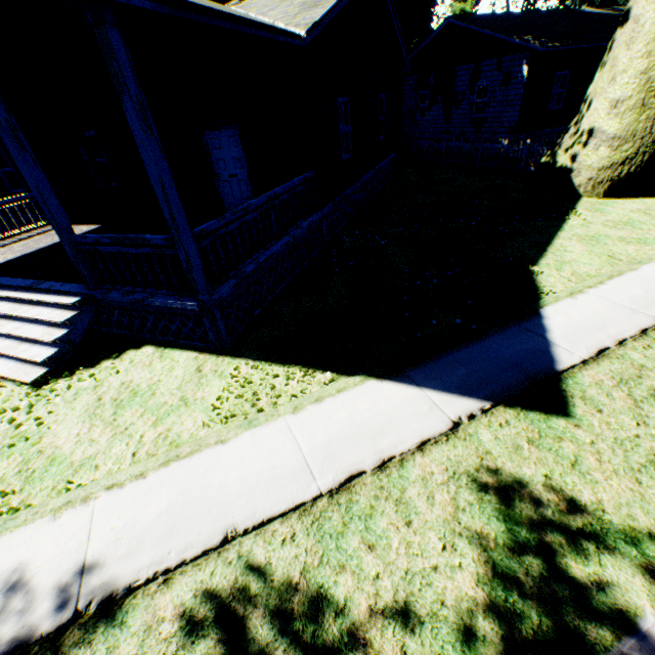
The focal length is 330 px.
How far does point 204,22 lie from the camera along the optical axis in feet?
12.7

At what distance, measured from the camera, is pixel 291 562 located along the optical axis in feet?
9.43

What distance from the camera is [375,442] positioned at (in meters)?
3.80

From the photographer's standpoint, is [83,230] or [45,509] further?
[83,230]

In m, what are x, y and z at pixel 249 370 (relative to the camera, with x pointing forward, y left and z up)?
(5.27, 1.26, -0.70)

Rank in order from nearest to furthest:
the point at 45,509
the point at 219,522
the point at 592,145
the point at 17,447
1. the point at 219,522
2. the point at 45,509
3. the point at 17,447
4. the point at 592,145

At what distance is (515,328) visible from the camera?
208 inches

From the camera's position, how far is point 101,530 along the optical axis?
3299 millimetres

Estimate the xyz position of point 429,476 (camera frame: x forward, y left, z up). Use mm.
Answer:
(3383, -1052, -1538)

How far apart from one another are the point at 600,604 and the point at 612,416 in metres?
2.07

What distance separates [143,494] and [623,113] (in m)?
14.4

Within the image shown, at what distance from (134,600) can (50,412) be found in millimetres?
3506

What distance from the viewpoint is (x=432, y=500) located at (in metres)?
3.17

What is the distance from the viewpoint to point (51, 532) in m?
3.34

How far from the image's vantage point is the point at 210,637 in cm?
252

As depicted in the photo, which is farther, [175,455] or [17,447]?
[17,447]

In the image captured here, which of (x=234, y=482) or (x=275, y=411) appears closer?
(x=234, y=482)

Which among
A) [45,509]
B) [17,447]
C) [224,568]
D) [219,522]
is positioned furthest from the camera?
[17,447]

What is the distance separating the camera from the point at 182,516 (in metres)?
3.33

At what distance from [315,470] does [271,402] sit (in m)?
1.32

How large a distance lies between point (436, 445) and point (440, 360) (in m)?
1.50

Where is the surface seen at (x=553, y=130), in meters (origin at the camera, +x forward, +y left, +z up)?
(18.11, -12.48, 10.89)

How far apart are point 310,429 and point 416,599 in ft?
6.38
